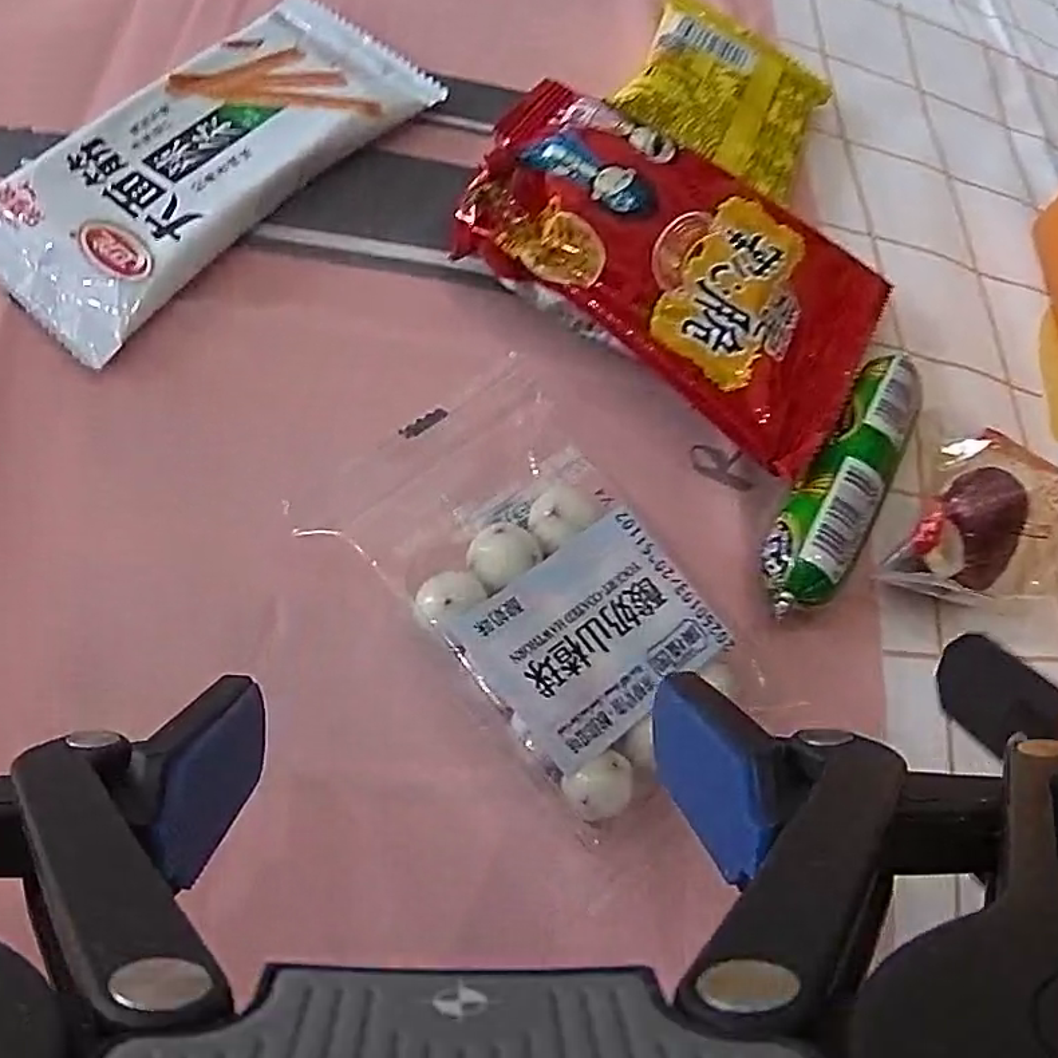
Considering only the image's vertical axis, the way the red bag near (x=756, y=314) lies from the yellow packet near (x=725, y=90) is down.
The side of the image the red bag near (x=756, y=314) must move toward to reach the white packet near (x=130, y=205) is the left.
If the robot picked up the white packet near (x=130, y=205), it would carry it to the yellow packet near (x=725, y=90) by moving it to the right in the frame.
